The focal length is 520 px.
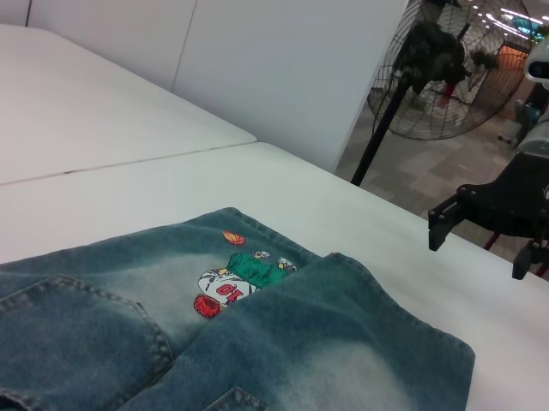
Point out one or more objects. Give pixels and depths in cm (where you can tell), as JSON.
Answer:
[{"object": "standing fan", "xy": [446, 68]}, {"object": "hem", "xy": [463, 360], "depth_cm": 48.6}]

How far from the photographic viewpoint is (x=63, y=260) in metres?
0.419

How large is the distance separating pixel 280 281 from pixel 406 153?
10.054 ft

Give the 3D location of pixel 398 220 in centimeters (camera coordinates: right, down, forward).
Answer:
(20.3, 1.9, 82.3)

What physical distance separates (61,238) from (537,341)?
0.519 meters

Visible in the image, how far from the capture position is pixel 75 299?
38.1 centimetres

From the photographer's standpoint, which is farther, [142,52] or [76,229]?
[142,52]

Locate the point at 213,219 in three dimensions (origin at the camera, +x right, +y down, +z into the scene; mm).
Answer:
(-62, 12, 580)

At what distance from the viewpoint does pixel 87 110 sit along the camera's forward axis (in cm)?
79.9

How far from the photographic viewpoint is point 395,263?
0.663 meters

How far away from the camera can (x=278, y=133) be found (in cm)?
102.0

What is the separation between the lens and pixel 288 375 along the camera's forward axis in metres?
0.383

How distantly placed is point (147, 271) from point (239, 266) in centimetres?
9.8

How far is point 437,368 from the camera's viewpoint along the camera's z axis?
0.464 m

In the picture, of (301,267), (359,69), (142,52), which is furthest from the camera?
(142,52)

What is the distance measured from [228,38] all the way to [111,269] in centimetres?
70.0

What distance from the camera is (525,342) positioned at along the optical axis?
585 millimetres

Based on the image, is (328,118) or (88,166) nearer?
(88,166)
